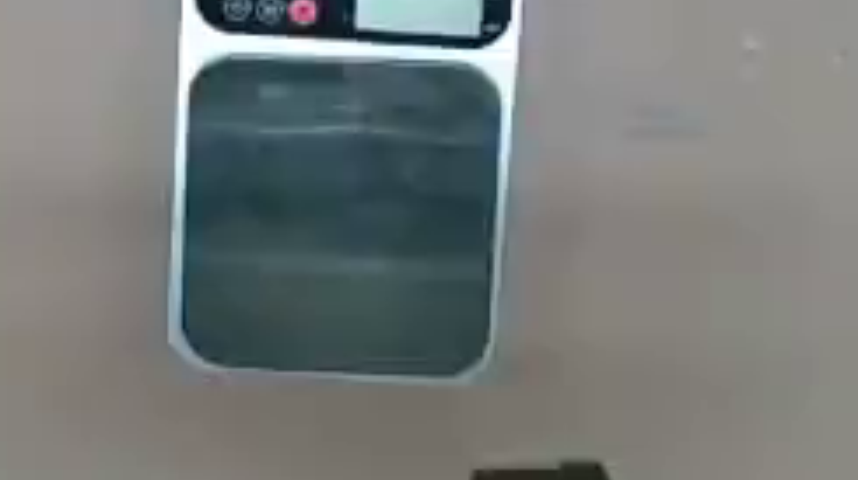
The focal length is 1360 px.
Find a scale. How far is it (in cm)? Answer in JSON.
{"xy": [348, 50], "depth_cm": 59.4}
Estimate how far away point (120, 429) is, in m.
0.64
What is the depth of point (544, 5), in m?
0.61
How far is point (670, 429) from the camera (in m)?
0.63
